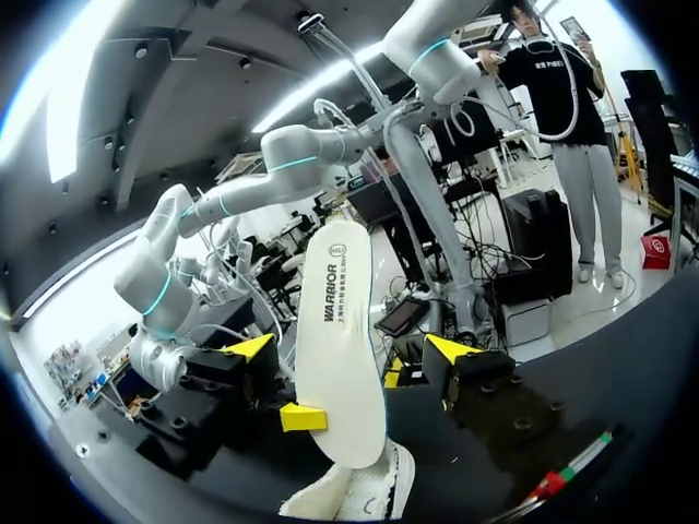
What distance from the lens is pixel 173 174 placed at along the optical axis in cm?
363.7

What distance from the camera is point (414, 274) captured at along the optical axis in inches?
54.89

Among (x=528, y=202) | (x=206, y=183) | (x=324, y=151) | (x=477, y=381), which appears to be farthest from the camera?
(x=206, y=183)

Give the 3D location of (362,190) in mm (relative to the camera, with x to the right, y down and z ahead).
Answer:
(57, -360, 1225)

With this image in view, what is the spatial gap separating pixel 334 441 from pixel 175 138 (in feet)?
14.683

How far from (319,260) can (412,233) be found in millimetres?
873

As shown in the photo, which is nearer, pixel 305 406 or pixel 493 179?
pixel 305 406

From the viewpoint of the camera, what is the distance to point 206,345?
0.969 metres

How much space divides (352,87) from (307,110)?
3.519ft

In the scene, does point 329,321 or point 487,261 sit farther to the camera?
point 487,261

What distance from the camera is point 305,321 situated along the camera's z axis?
20.3 centimetres

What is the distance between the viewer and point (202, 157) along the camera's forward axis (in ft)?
12.939

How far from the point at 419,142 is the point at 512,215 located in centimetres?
73.6

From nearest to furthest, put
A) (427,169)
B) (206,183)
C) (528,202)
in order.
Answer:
1. (427,169)
2. (528,202)
3. (206,183)

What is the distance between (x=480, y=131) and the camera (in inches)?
40.97

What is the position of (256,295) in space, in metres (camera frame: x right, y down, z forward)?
(-0.817, 0.333, 1.846)

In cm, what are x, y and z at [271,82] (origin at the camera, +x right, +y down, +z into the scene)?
(-135.8, -295.7, 292.2)

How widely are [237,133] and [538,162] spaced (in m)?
6.190

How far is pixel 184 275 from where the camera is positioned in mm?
1098

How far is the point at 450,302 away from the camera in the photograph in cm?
114.5

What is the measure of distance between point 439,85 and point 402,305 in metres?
1.061

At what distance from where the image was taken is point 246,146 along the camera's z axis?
4.581 meters

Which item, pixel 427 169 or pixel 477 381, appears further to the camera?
pixel 427 169
